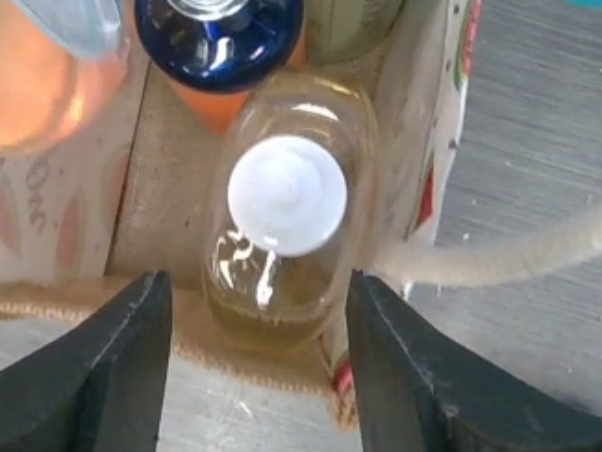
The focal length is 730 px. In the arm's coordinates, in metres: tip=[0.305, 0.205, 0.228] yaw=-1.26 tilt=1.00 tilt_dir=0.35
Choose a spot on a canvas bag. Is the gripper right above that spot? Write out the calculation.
Canvas bag: pixel (99, 212)
Spot straight below the gripper: (270, 290)
Offset right in the picture ≈ -0.086 m
Offset up in the picture ≈ 0.037 m
Picture right, in the arm's axes = (cos(yaw), sin(yaw)) = (cos(-1.26), sin(-1.26)) = (0.306, -0.952)
Picture up, in the arm's axes = (-sin(yaw), cos(yaw)) = (0.952, 0.306)
Move = offset right · picture right + offset up · picture up = -0.086 · (0.306, -0.952) + 0.037 · (0.952, 0.306) = (0.009, 0.093) m
Goal = tip + move = (0.305, 0.205) + (0.009, 0.093) = (0.314, 0.298) m
Distance to move = √(0.009² + 0.093²) = 0.093 m
Lined up (within 0.02 m)? 0.093 ≥ 0.02, so no
